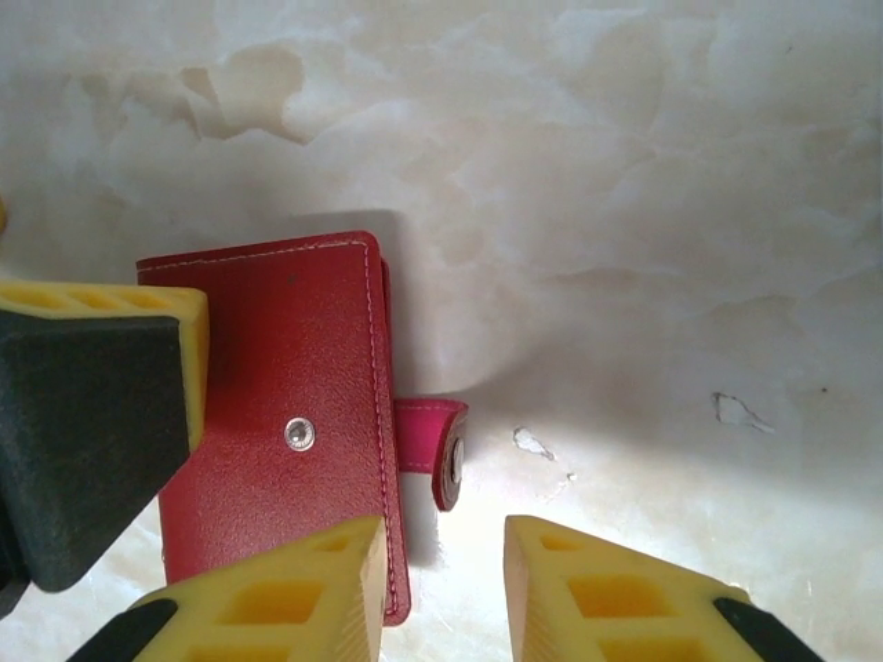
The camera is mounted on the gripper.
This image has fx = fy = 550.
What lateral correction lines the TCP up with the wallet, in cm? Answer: Left: 3.6 cm.
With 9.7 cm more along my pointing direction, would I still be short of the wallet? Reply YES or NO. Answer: NO.
